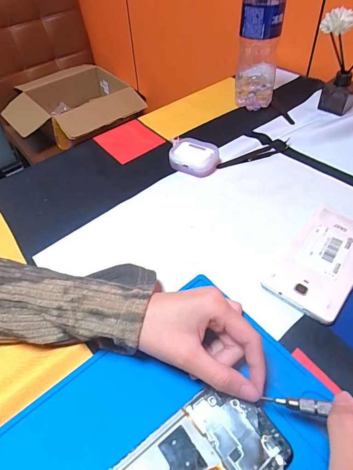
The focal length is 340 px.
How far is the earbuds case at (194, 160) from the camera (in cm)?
47.4
